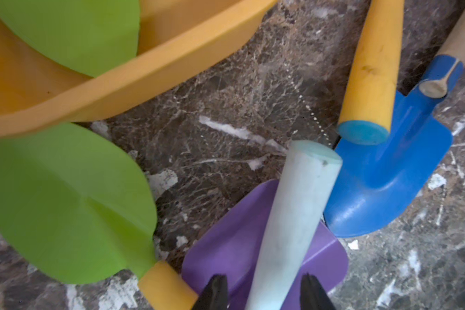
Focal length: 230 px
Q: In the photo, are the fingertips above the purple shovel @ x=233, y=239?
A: No.
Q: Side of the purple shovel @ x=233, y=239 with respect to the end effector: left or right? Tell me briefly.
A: From what I can see, left.
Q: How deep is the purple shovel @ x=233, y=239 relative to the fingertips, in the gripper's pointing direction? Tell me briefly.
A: Still 3.5 centimeters.
